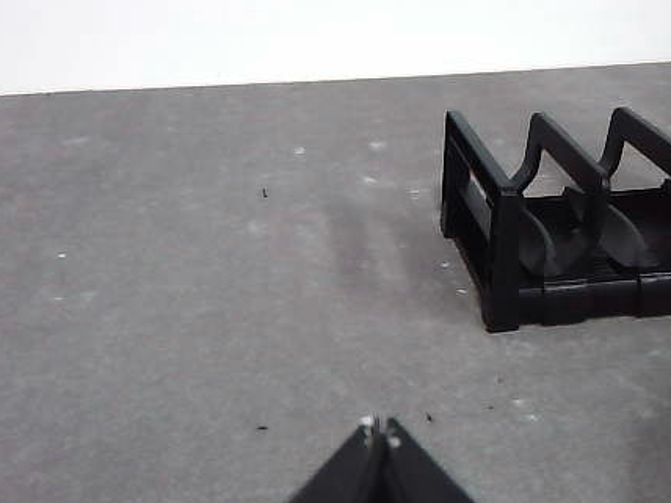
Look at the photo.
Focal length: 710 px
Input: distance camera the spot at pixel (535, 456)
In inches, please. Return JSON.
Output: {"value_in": 11.1}
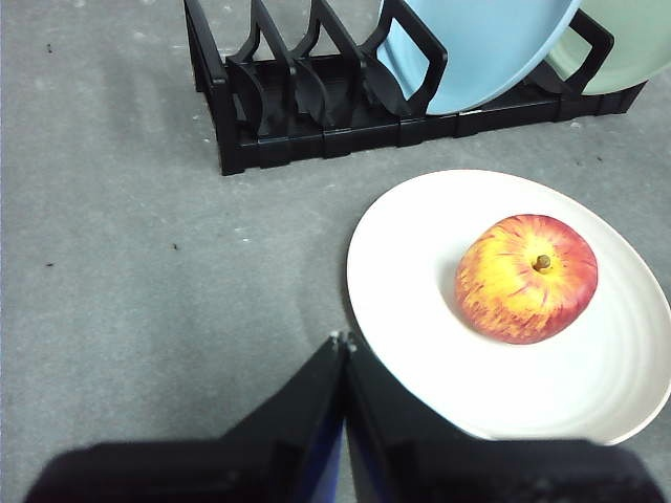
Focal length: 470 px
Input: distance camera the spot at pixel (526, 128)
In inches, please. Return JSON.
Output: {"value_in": 17.3}
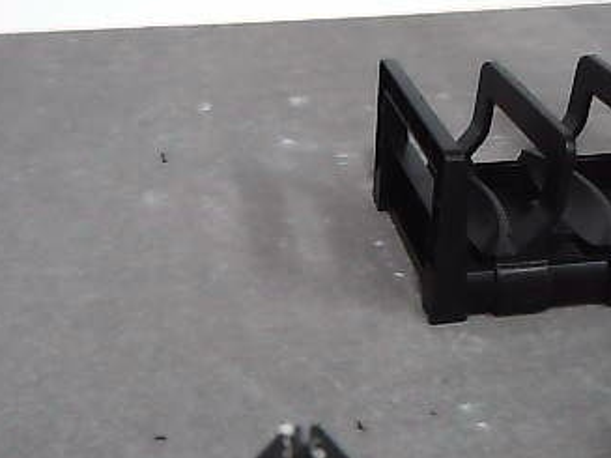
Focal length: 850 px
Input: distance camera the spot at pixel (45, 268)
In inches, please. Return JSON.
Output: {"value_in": 15.9}
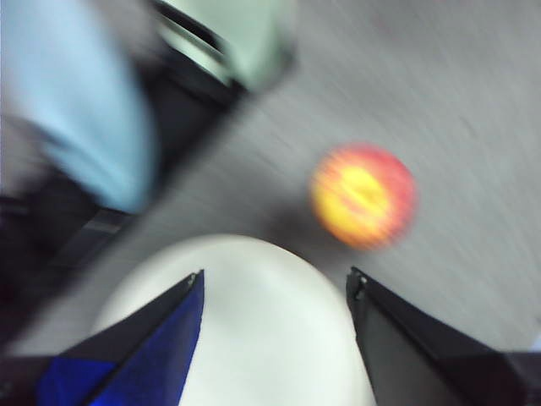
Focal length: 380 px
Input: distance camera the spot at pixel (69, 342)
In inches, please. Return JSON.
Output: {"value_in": 13.2}
